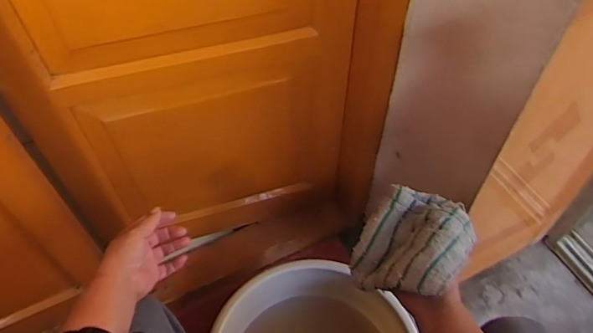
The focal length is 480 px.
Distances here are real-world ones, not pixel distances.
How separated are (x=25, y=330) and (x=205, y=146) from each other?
0.496 m

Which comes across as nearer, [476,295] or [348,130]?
[348,130]

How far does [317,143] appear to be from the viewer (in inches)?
37.47

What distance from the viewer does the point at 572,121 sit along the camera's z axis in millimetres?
677

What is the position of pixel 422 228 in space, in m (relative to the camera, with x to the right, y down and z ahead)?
(0.162, 0.080, 0.613)

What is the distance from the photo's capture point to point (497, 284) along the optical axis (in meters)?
1.058

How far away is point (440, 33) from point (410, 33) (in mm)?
61

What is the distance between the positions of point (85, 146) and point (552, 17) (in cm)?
68.1

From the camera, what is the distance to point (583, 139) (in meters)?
1.012

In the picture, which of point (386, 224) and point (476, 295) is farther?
point (476, 295)

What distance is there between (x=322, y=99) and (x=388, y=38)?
18.4 centimetres

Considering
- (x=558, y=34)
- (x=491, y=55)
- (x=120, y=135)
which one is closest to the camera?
(x=558, y=34)

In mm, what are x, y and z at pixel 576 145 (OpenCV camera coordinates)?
(611, -47, 1041)

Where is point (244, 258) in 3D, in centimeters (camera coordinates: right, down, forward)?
(-12.4, 22.3, 114.8)

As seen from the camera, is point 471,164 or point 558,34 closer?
point 558,34

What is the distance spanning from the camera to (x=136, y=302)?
0.564 meters

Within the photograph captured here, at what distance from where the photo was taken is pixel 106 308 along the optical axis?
0.522 m

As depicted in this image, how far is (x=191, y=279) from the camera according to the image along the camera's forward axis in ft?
3.492

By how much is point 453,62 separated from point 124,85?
48.1 centimetres

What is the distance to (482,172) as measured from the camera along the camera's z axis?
70.0 centimetres

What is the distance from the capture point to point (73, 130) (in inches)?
29.28

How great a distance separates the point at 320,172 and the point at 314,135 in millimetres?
120

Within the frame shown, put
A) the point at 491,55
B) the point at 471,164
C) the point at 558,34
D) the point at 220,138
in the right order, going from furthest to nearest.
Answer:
the point at 220,138, the point at 471,164, the point at 491,55, the point at 558,34
